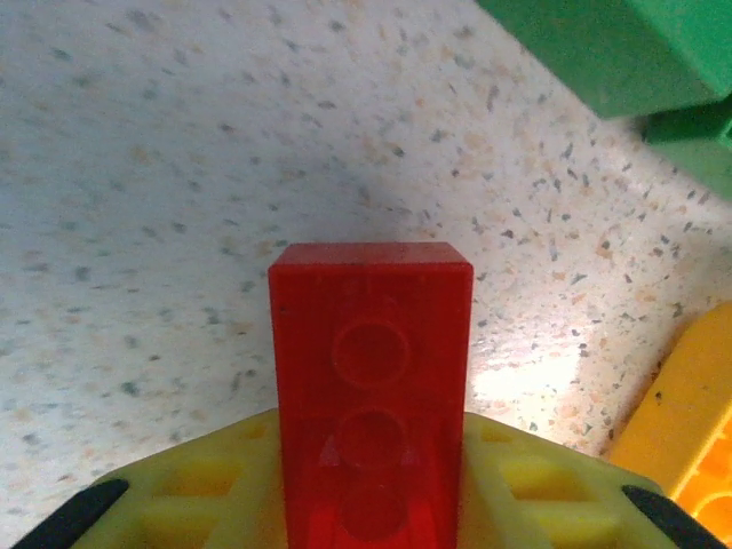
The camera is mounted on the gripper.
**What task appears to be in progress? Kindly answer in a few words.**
Gripping a toy block.

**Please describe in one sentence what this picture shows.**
A gripper with yellow fingers holds a red toy block above a pale speckled surface, with green and orange-yellow objects partly visible at the right.

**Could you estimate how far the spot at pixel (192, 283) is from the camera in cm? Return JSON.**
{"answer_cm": 9.8}

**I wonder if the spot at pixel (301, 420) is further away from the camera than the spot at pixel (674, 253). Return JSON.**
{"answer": false}

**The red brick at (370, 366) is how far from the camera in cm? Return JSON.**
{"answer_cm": 7.2}

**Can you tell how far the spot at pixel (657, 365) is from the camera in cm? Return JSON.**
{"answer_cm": 10.9}

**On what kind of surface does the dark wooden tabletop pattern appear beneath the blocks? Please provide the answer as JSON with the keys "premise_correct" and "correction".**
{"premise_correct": false, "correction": "The surface is not dark wood; it is pale with small grey and tan speckles."}

